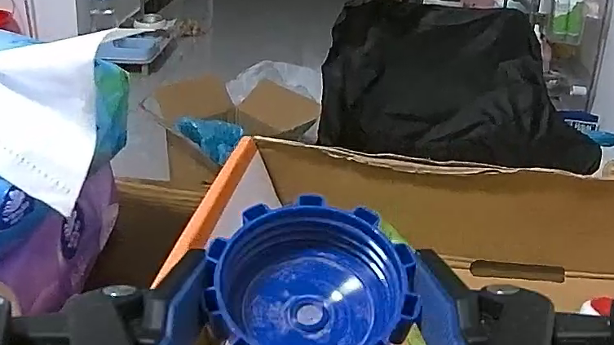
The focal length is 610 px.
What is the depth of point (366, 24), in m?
1.298
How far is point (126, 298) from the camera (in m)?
0.104
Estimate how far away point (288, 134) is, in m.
1.550
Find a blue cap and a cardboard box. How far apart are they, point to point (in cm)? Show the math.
Blue cap: at (309, 293), depth ~ 14.9 cm
Cardboard box: at (273, 109), depth ~ 171.7 cm
Gap in the image plane ~ 12.7 cm
Depth gap = 171.7 - 14.9 = 156.8 cm
Distance = sqrt(gap in the image plane**2 + depth gap**2) = sqrt(12.7**2 + 156.8**2) = 157.3 cm
